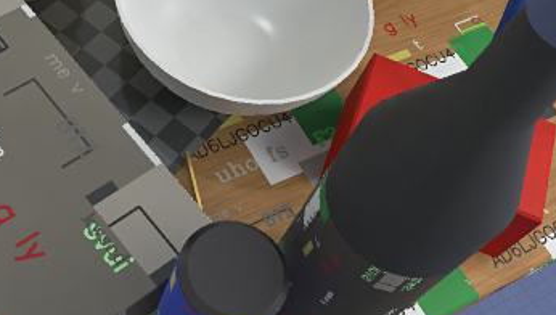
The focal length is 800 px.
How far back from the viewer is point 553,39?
10.51 inches

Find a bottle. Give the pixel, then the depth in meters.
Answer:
(442,164), 0.319 meters

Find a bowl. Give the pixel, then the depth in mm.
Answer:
(241, 5), 615 mm

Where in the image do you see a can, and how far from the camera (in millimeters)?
(214, 304), 353 millimeters

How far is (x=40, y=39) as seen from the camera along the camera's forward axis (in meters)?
0.496

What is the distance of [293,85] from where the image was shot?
57.8 centimetres

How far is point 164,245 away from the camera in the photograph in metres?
0.449
